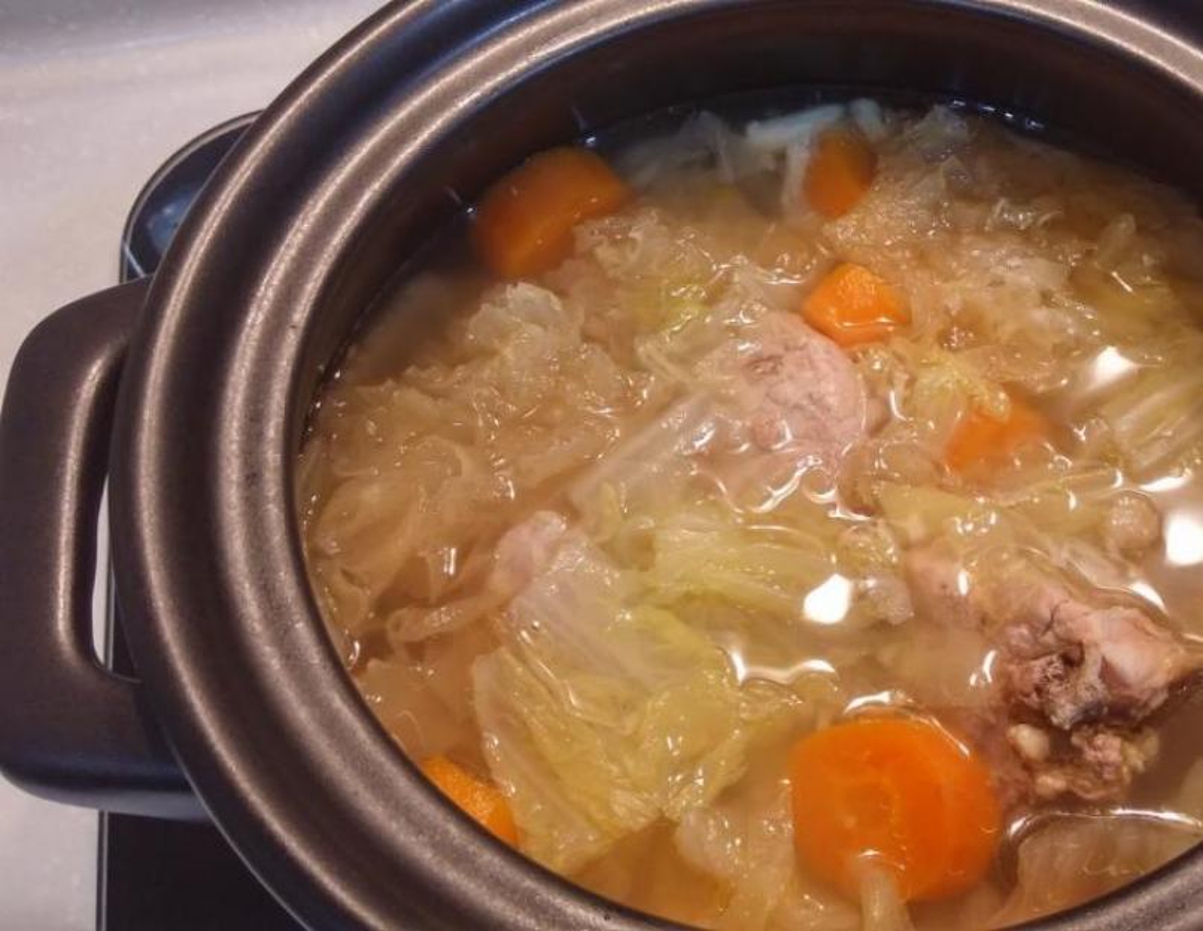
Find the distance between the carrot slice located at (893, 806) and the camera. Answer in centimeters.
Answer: 38.2
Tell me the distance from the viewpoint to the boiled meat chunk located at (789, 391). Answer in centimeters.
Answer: 41.9
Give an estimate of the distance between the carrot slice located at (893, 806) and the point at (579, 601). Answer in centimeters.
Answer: 7.1
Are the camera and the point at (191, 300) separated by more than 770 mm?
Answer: nope
